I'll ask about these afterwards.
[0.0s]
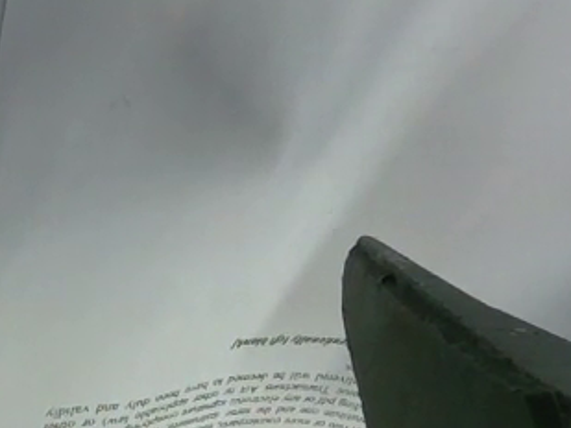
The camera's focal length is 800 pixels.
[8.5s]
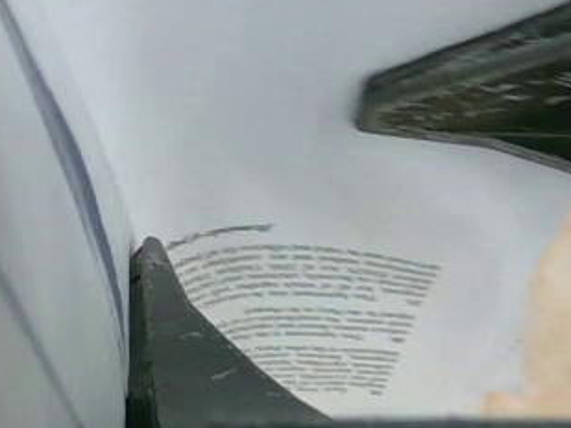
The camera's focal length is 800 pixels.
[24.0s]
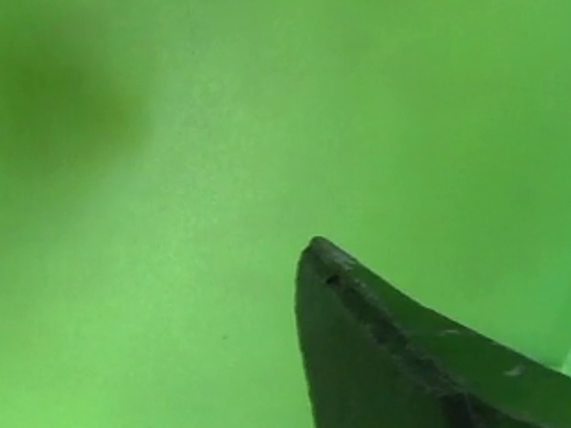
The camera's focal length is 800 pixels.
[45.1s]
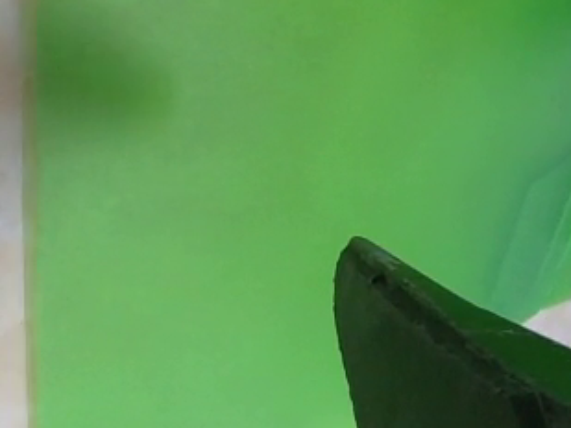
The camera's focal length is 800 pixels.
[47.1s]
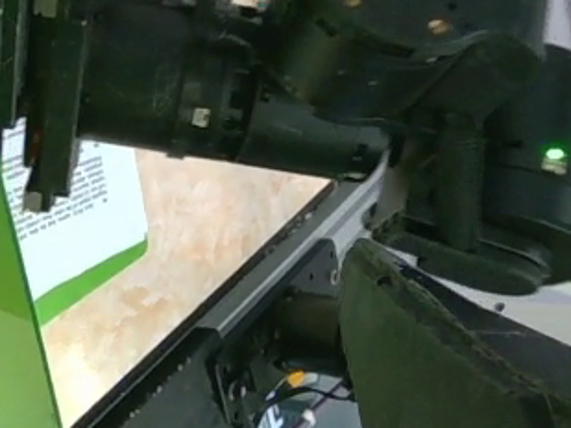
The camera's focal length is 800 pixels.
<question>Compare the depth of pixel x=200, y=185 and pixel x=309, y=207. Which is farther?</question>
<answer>Pixel x=309, y=207.</answer>
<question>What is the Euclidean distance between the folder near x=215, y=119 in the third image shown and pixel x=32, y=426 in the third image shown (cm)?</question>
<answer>Approx. 9.8 cm.</answer>
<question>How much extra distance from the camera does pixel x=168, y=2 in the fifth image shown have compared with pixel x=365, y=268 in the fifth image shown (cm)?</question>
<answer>Approx. 12.3 cm.</answer>
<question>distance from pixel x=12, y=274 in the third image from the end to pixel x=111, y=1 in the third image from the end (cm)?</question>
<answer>Approx. 7.3 cm.</answer>
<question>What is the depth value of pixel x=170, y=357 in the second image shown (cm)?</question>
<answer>Approx. 8.9 cm.</answer>
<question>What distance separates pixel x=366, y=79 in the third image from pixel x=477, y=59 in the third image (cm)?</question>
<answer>Approx. 3.5 cm.</answer>
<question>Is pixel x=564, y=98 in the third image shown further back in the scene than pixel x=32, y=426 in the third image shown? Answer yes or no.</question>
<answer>Yes.</answer>
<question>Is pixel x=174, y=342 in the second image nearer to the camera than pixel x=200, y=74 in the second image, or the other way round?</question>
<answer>Pixel x=174, y=342 in the second image.</answer>
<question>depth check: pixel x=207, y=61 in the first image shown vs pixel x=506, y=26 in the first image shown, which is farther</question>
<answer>Pixel x=506, y=26 in the first image shown.</answer>
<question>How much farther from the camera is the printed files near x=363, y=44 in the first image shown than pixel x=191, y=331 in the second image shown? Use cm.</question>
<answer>6.3 cm.</answer>
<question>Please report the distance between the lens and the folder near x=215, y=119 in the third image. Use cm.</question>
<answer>Approx. 20.5 cm.</answer>
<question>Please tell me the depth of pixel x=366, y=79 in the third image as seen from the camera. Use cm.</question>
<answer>Approx. 22.1 cm.</answer>
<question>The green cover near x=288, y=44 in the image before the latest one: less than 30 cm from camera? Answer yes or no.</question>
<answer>Yes.</answer>
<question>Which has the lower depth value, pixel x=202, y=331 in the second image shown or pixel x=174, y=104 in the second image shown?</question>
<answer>Pixel x=202, y=331 in the second image shown.</answer>
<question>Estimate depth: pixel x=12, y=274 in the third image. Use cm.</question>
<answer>Approx. 19.5 cm.</answer>
